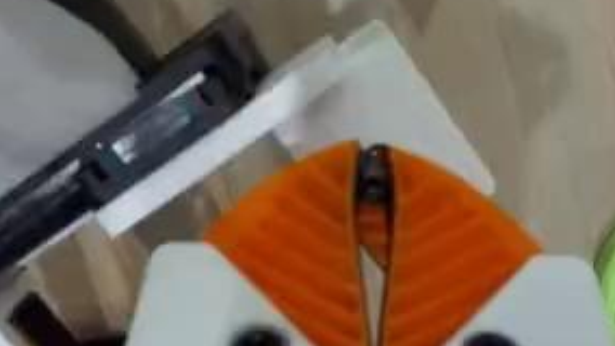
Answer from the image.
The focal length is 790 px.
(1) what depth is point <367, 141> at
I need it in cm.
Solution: 20.5
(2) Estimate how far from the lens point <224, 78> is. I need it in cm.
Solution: 18.9
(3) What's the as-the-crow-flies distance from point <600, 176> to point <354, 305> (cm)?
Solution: 26.0
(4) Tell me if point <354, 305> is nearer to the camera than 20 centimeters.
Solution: Yes
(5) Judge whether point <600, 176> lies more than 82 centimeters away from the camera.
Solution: No
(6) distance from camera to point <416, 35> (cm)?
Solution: 36.2
